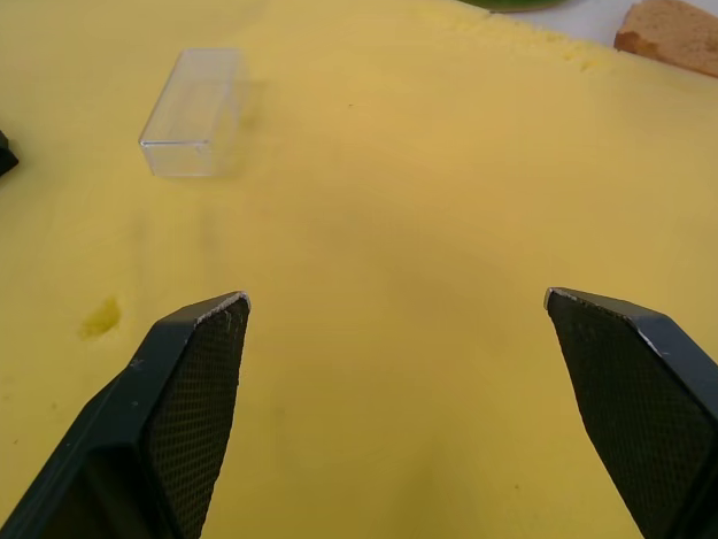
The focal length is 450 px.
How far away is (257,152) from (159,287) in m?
0.09

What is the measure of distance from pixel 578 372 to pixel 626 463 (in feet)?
0.07

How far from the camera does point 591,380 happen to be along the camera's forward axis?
3.38 inches

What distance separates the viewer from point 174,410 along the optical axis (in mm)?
63

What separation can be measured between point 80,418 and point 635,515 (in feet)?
0.28

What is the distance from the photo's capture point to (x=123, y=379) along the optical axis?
6.3cm

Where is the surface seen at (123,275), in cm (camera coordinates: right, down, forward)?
(-9.9, 0.3, 19.1)

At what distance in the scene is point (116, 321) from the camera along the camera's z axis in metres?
0.18

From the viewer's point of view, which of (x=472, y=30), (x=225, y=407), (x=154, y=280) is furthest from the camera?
(x=472, y=30)

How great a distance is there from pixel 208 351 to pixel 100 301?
0.435 feet

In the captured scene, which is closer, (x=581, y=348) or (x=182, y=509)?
(x=182, y=509)

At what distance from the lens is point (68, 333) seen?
0.573ft

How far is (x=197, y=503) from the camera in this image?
7.0cm

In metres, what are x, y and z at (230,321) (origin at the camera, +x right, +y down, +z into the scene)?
(-0.026, 0.011, 0.091)

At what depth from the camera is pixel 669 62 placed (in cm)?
31.3

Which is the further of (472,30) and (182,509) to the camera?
(472,30)

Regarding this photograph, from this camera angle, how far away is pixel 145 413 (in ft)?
0.19
